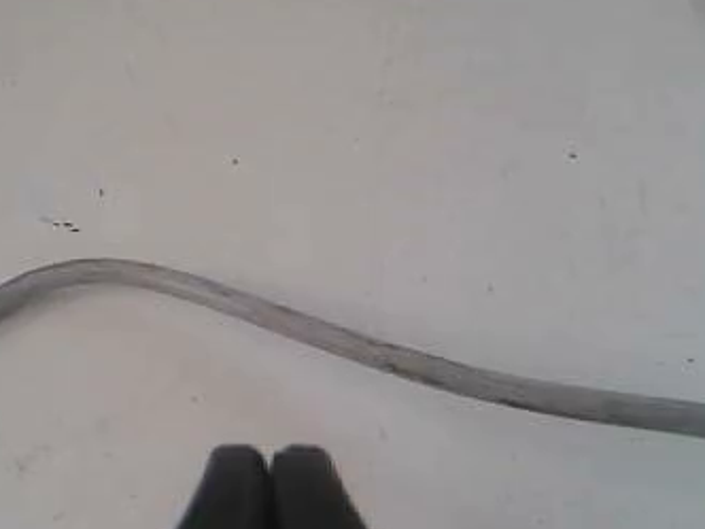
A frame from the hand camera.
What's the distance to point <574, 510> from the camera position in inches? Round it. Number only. 9
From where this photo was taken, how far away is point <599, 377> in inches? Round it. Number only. 10
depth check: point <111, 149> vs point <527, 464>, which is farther point <111, 149>
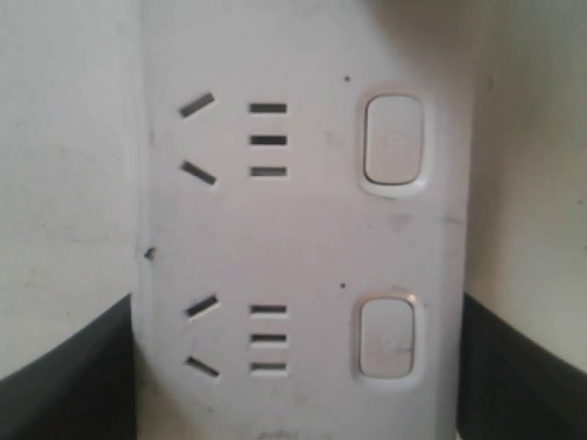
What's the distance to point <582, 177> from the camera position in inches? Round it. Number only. 4
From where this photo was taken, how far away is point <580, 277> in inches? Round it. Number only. 4
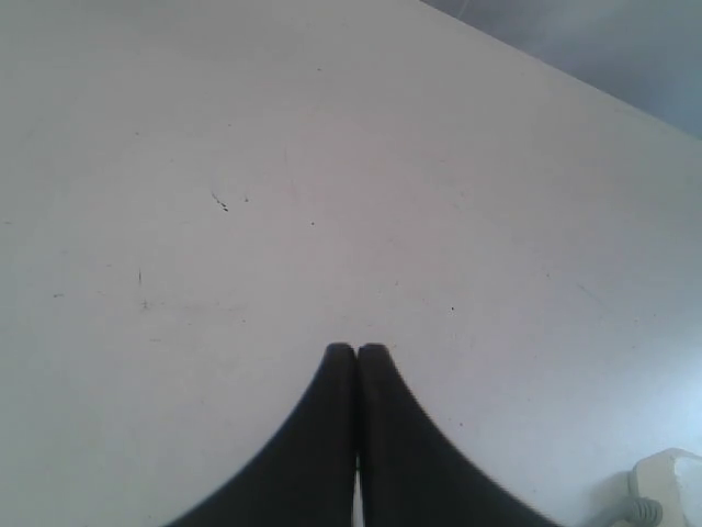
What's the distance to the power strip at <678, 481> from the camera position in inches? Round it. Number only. 10
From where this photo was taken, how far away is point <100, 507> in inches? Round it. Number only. 7
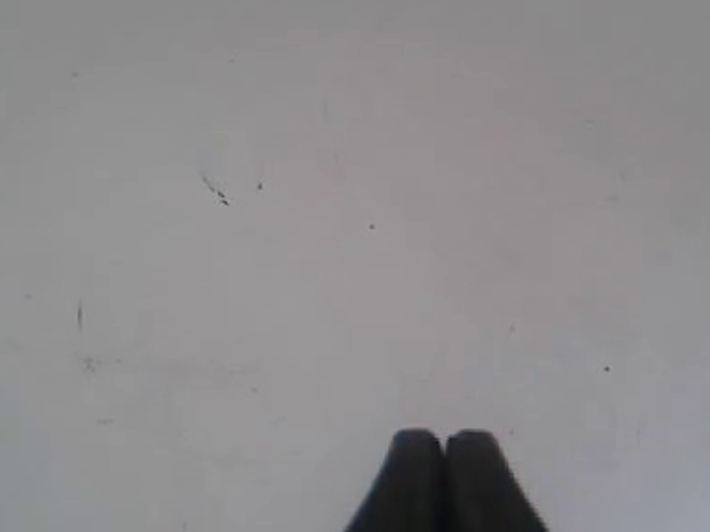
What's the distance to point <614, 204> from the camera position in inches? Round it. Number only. 15
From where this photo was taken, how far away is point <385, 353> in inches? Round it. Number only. 11
